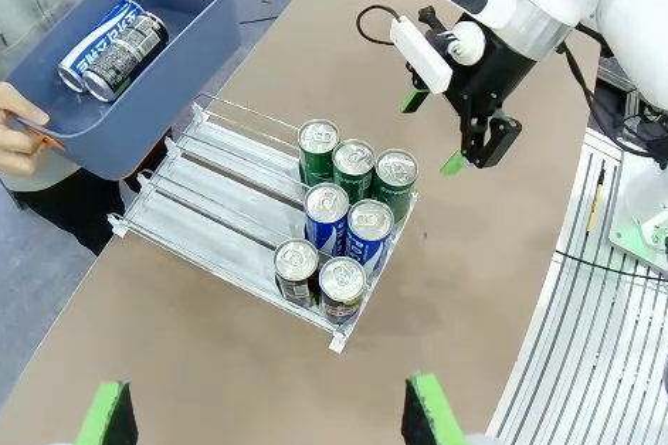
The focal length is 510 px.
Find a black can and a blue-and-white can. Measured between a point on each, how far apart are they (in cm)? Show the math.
Black can: pixel (141, 41), depth ≈ 57.1 cm
Blue-and-white can: pixel (370, 221), depth ≈ 56.2 cm
Offset across the image ≈ 34.4 cm
Depth offset = 57.1 - 56.2 = 0.9 cm
Total distance = √(offset across the image² + depth offset²) = √(34.4² + 0.9²) = 34.4 cm
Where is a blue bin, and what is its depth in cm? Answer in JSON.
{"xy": [105, 136], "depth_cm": 49.4}
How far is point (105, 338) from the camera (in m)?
0.68
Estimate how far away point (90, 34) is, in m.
0.56
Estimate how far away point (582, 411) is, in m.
0.68
